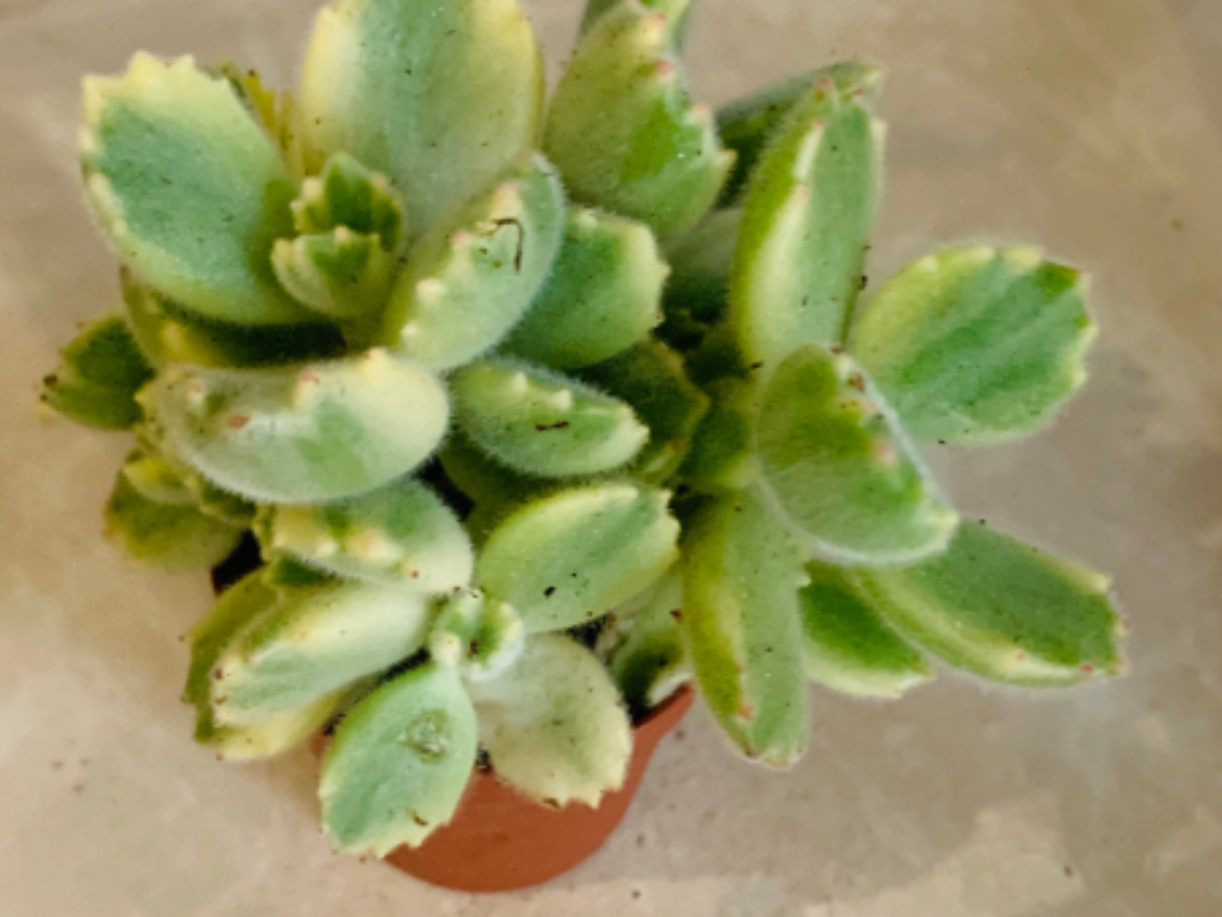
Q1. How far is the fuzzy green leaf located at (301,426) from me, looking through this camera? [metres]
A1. 0.222

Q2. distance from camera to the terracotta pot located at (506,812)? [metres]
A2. 0.294

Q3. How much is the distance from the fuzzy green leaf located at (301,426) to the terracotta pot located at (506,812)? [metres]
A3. 0.093

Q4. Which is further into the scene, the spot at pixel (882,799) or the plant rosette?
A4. spot at pixel (882,799)

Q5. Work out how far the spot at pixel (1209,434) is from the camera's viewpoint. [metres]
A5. 0.391

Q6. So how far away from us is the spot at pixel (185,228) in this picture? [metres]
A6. 0.239

